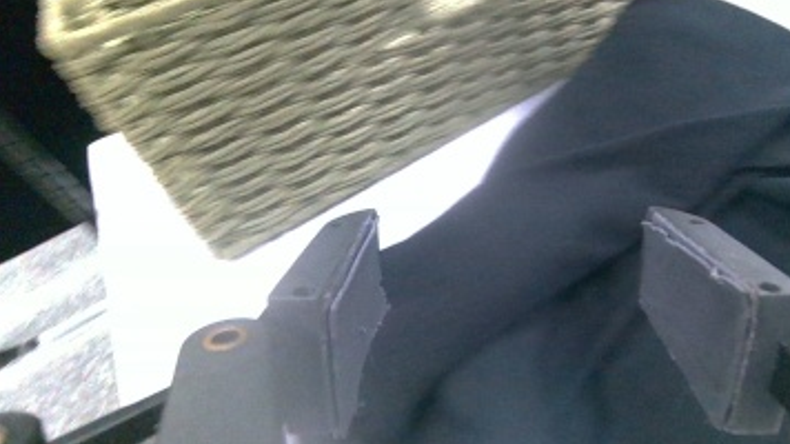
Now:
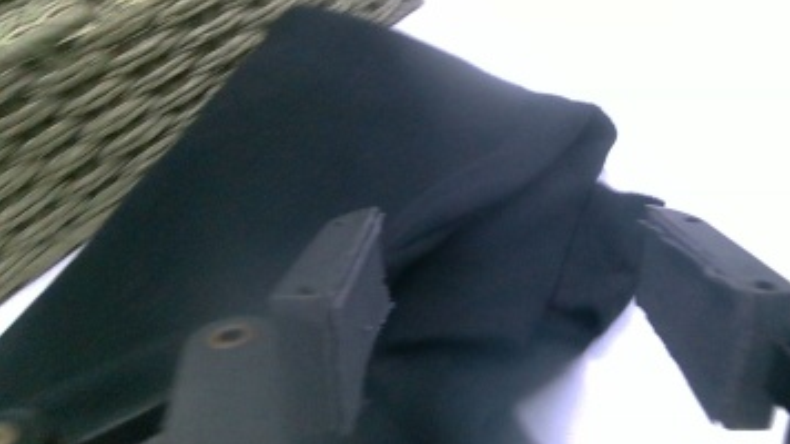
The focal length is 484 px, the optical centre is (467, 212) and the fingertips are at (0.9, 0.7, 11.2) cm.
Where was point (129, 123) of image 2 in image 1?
[536, 45]
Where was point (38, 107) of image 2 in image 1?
[508, 22]
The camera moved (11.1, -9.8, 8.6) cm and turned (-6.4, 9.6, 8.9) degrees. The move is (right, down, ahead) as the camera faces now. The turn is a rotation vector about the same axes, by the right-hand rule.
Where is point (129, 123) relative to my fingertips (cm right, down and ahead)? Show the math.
Match in image 1: (536, 45)
Lens distortion: small
With the camera's turn undone = (536, 45) rotated by (6.4, -9.6, -8.9) degrees = (424, -20)
Parallax in x = 424 - 129 = 295 px
Pixels from centre = 424 - 467 = -43 px
Depth = (focal length * move right - pixels from centre * move ahead) / parallax = (484 * 11.1 - (-43) * 8.6) / 295 = (5372.4 - (-369.8)) / 295 = 5742.2 / 295 = 19.5 cm
Right of the camera ~ -13.8 cm
Down from the camera ~ -3.6 cm
Offset = (right, down, depth) - fingertips = (-13.8, -3.6, 19.5) - (0.9, 0.7, 11.2) = (-14.7, -4.3, 8.3) cm
Between the fingers? no
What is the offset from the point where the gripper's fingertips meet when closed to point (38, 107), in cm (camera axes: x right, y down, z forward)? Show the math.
Match in image 1: (508, 22)
Lens distortion: small
With the camera's turn undone = (508, 22) rotated by (6.4, -9.6, -8.9) degrees = (391, -43)
Parallax in x = 391 - 38 = 353 px
Pixels from centre = 391 - 467 = -76 px
Depth = (focal length * move right - pixels from centre * move ahead) / parallax = (484 * 11.1 - (-76) * 8.6) / 353 = (5372.4 - (-653.6)) / 353 = 6026 / 353 = 17.1 cm
Right of the camera = (x - centre x) * depth / focal length = (38 - 467) * 17.1 / 484 = -15.2 cm
Down from the camera = (y - centre y) * depth / focal length = (107 - 212) * 17.1 / 484 = -3.7 cm
Offset = (right, down, depth) - fingertips = (-15.2, -3.7, 17.1) - (0.9, 0.7, 11.2) = (-16.1, -4.4, 5.9) cm
Between the fingers? no
